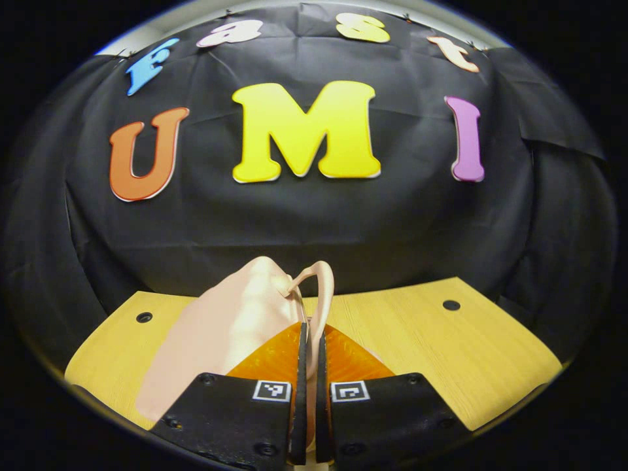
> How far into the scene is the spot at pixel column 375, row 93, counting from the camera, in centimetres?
38.6 cm
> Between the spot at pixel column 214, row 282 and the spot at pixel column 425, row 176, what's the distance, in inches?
25.0 in
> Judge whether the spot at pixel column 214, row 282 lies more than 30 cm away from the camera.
yep
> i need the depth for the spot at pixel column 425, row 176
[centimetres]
46.4 cm
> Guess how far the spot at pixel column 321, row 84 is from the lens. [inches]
14.9 in
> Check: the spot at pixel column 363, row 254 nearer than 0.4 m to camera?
nope
